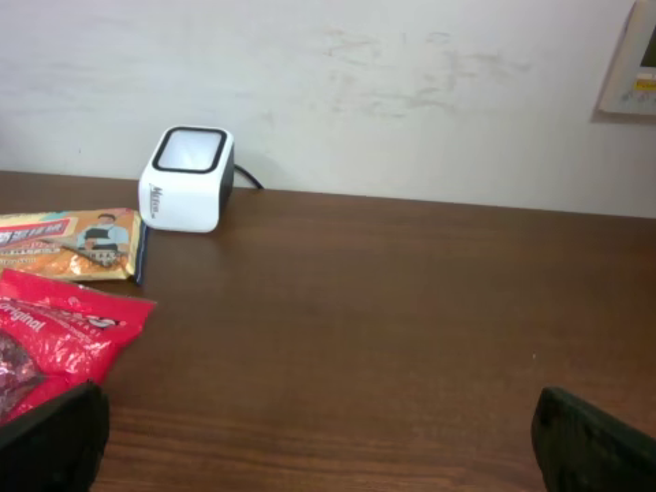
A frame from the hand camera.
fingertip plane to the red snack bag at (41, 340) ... 0.16 meters.
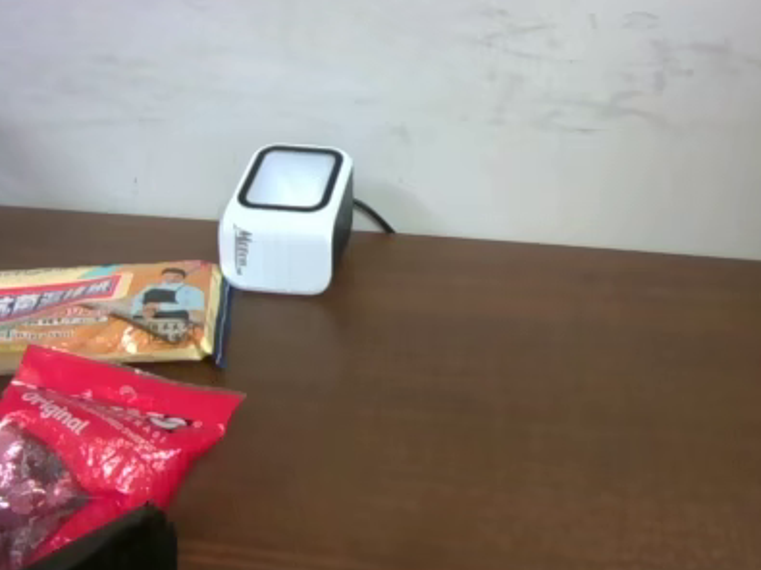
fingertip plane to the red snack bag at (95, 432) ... 0.16 meters.
